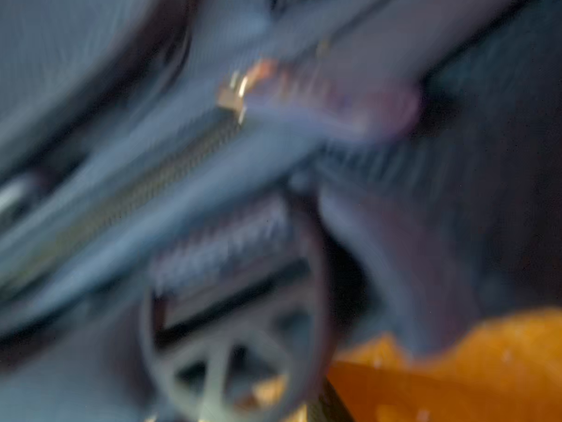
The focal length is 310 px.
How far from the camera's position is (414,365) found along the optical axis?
96 mm

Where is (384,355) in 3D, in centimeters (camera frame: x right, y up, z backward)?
(3.1, -4.1, -9.8)

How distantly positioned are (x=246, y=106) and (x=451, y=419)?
0.098 metres

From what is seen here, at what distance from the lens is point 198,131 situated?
0.069 metres

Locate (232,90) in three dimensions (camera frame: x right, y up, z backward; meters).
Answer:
(-0.011, 0.025, -0.068)

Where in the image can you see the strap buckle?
(231,367)

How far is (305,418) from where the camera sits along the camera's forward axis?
0.099 m

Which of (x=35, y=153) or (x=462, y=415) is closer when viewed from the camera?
(x=35, y=153)

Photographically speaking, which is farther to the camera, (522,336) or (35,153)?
(522,336)

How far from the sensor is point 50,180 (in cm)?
6.7

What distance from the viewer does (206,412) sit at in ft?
0.213

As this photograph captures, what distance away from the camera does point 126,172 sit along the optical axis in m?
0.068

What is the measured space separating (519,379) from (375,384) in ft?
0.123

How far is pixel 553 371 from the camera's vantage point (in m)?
0.090

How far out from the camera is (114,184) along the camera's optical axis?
6.8 cm
